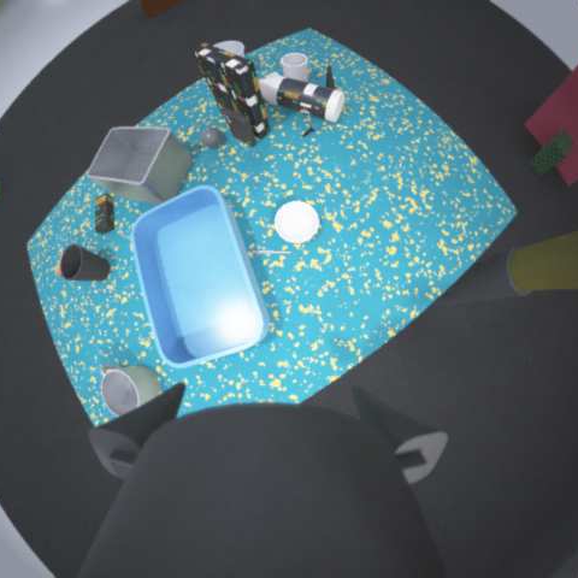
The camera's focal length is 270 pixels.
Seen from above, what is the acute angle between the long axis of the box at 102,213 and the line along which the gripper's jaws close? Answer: 75 deg
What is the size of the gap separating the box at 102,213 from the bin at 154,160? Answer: 0.4 inches
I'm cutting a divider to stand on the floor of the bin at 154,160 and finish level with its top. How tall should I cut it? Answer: 3.6 inches
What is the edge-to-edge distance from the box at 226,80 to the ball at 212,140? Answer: 1.6 inches
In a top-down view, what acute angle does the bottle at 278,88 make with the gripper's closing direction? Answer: 27 deg
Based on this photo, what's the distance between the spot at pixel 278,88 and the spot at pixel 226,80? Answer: 4.5 inches
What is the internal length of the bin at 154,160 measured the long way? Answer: 5.8 inches
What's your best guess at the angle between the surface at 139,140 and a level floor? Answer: 90 deg
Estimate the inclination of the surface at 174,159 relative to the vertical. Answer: 0 deg
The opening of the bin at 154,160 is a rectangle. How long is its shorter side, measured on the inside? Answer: 4.0 inches
